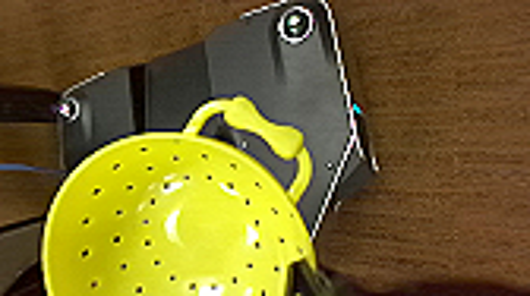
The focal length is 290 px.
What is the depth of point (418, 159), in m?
0.614
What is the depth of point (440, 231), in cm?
60.9
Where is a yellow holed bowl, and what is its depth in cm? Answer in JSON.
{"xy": [156, 187], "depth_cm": 15.6}
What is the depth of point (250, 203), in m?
0.155
